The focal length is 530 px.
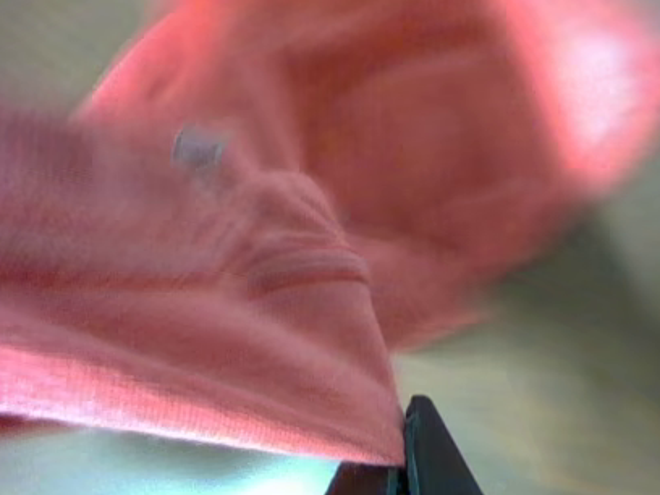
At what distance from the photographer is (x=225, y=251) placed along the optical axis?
0.217 meters

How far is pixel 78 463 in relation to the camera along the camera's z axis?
0.814 feet

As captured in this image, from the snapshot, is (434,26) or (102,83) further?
(102,83)

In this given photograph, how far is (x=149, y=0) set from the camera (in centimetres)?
34.0

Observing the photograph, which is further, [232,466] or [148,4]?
[148,4]

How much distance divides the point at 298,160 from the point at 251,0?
0.306ft

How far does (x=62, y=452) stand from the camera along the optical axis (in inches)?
9.93

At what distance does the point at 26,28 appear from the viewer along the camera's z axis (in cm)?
35.3

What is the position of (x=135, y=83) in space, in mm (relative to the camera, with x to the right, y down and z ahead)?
(-98, -83, 280)

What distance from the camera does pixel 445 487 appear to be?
0.201 feet

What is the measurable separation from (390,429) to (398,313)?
0.491 feet

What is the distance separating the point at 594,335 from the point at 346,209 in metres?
0.123

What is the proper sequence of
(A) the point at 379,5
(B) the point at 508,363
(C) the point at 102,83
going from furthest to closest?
(C) the point at 102,83
(A) the point at 379,5
(B) the point at 508,363

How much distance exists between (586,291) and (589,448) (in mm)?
66

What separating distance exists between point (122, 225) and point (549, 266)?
0.182 meters

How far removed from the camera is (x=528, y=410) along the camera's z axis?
8.27 inches

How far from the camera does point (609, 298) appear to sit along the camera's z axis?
0.218m

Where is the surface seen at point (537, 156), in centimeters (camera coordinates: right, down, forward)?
(9.9, -4.4, 24.0)

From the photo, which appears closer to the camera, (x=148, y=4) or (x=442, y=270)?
(x=442, y=270)

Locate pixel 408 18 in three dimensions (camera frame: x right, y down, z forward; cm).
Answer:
(4.0, -11.5, 26.1)

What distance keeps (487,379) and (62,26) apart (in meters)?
0.328

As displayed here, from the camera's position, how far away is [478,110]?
9.79 inches

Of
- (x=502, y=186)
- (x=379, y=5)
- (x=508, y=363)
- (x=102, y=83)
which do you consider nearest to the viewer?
(x=508, y=363)
